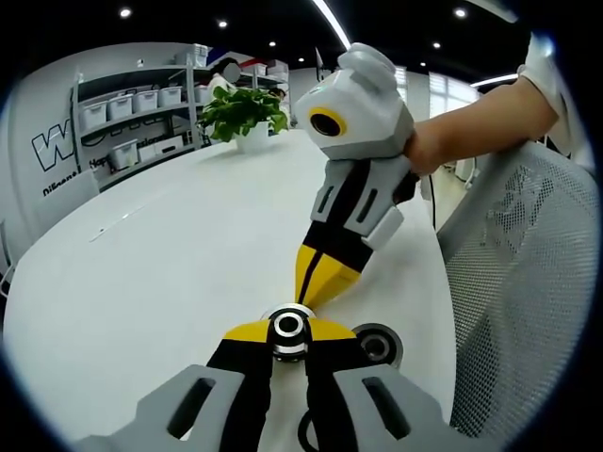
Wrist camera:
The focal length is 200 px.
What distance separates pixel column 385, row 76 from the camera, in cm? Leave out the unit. 9.1
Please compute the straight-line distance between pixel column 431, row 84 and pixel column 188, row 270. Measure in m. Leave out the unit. 6.399
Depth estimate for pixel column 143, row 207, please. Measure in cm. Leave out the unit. 35.5
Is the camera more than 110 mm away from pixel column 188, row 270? Yes
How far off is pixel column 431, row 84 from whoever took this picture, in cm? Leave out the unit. 341.4
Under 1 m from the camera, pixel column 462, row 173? No
